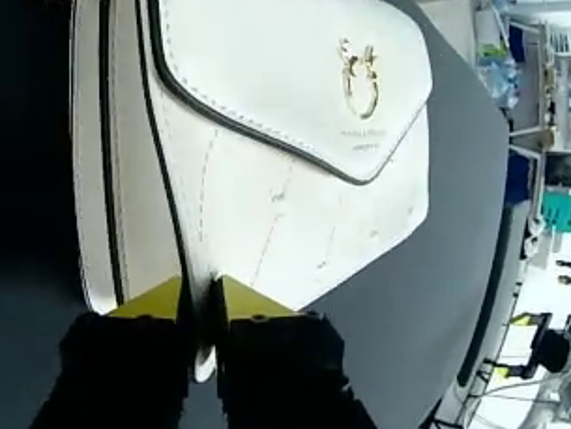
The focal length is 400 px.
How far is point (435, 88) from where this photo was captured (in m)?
0.403

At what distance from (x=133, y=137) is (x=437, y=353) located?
0.662 m

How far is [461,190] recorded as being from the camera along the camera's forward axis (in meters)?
0.536

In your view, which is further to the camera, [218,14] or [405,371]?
[405,371]

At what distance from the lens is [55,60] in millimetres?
114

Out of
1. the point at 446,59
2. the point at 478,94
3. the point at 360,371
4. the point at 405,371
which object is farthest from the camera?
the point at 478,94

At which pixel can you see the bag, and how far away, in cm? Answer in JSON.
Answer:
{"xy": [261, 128], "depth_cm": 11.7}

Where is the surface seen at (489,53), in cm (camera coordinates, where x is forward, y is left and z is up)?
(359.9, -227.3, 155.2)

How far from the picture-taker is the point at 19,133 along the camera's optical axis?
0.110 metres

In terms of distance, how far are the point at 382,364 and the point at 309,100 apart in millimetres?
363

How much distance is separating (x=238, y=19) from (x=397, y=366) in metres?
0.460

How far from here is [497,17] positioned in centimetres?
351.7

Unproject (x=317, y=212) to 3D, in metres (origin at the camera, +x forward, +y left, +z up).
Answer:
(0.153, -0.012, 0.001)

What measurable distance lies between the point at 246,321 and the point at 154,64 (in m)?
0.068

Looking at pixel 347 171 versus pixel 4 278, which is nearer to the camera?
pixel 4 278

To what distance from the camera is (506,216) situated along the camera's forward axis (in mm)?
1325

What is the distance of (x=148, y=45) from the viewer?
0.088m

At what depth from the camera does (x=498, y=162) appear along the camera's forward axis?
80.8 cm
